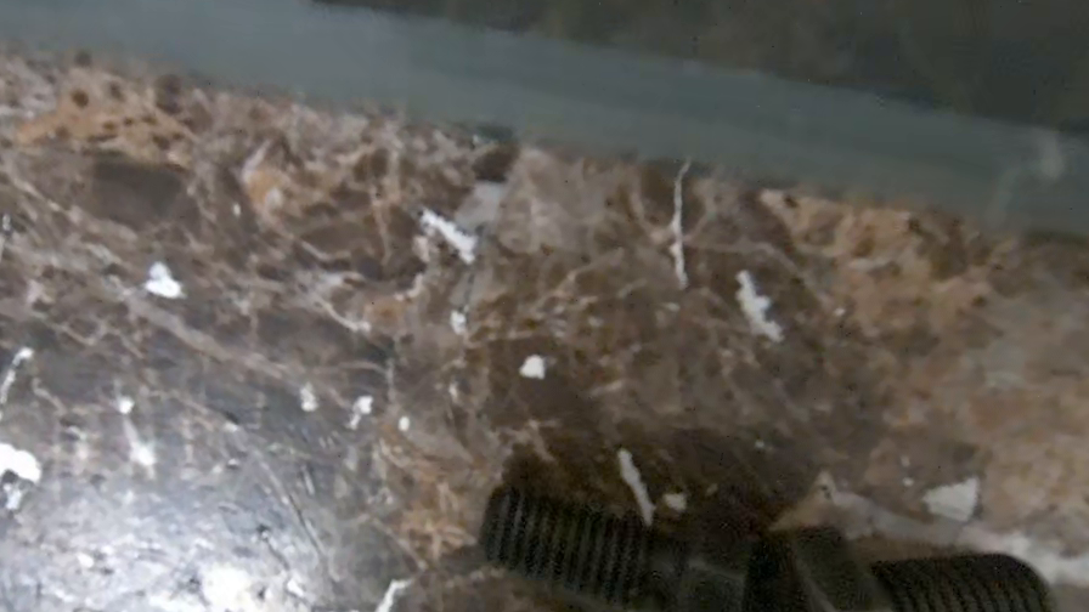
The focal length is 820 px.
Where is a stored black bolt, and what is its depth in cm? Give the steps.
Pixel: (564, 544)
Endpoints: (482, 539), (742, 595)
Apparent span = √((742 − 482)² + (595 − 539)²) = 266 px
Actual span ≈ 3.2 cm
Distance = focal length × actual span / apparent span = 820 × 3.2 / 266 = 9.9 cm
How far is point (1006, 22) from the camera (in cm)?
9.9
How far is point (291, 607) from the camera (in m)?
0.119
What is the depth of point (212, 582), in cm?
11.9
